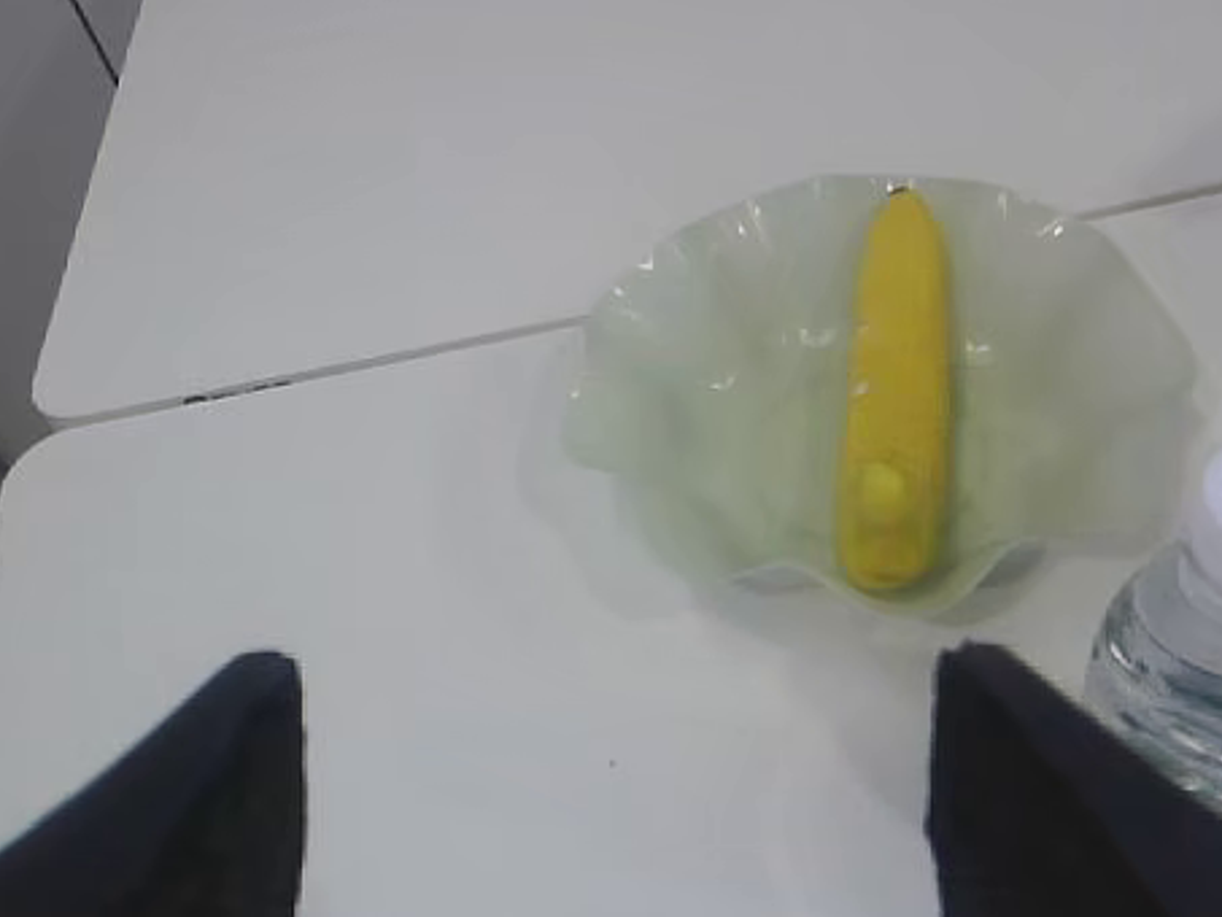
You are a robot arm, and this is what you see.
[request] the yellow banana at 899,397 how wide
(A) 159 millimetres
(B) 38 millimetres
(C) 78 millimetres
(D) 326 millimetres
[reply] (B)
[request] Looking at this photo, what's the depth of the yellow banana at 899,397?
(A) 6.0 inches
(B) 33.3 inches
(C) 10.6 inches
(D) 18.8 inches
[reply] (D)
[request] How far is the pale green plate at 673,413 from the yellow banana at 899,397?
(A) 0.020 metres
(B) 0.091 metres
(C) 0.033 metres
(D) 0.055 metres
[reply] (B)
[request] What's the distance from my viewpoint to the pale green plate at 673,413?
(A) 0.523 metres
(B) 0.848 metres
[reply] (A)
